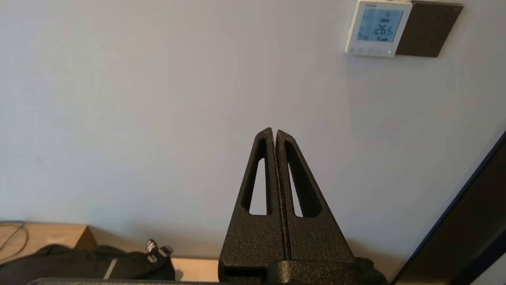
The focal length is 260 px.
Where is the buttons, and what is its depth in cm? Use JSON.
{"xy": [370, 50], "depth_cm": 44.8}
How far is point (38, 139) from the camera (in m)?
0.571
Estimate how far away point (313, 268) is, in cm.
6.4
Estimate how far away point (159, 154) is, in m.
0.596
